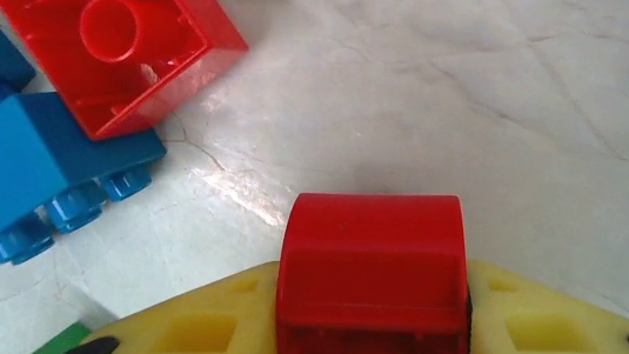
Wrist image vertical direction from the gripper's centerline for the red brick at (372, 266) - Up.
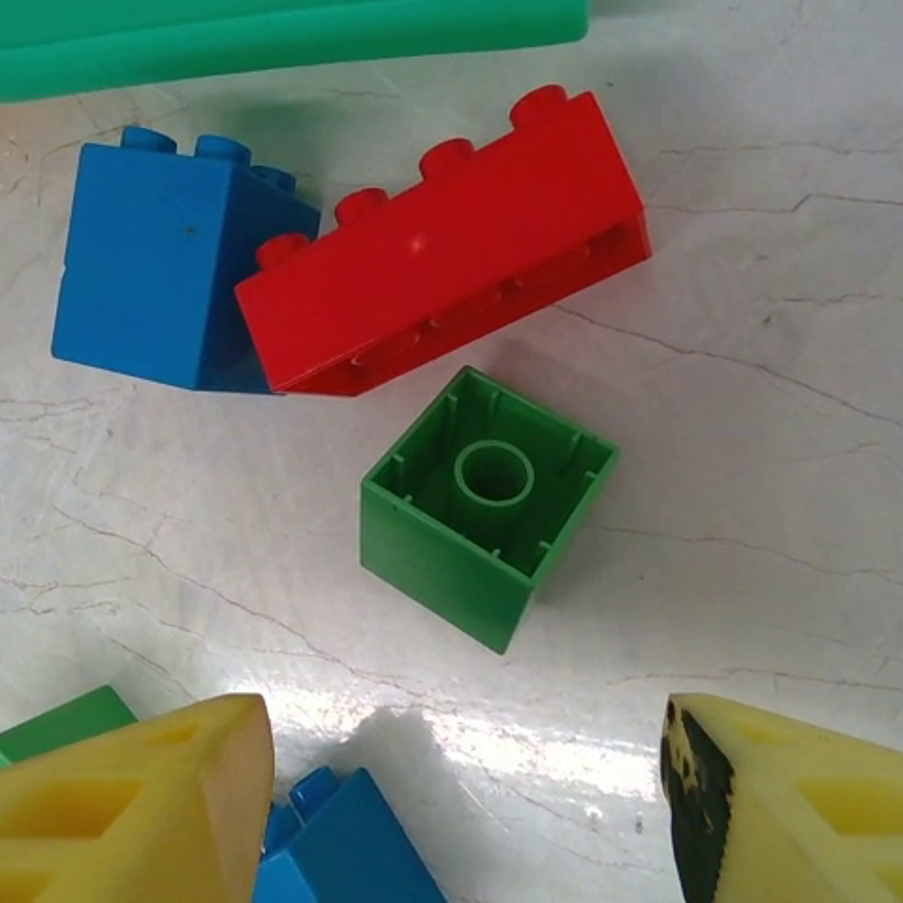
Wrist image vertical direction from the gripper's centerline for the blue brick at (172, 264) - Up.
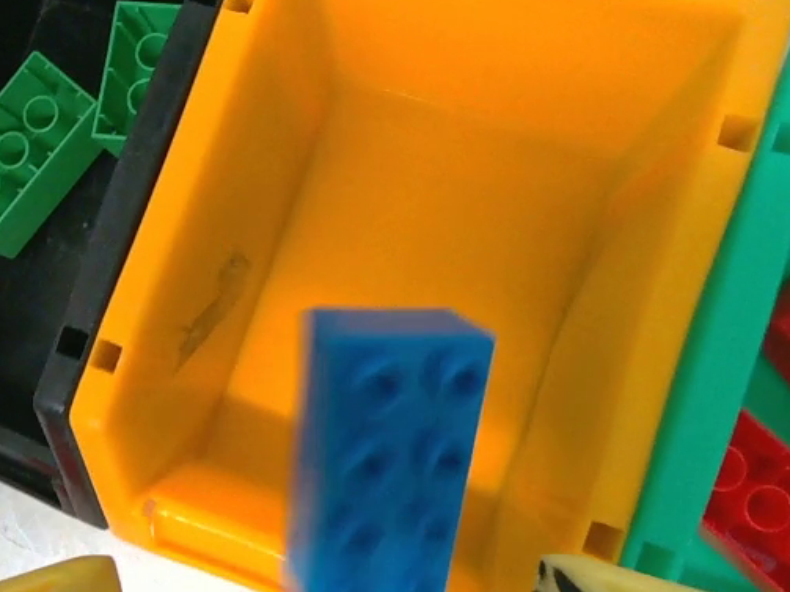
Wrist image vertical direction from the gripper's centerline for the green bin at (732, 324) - Up.
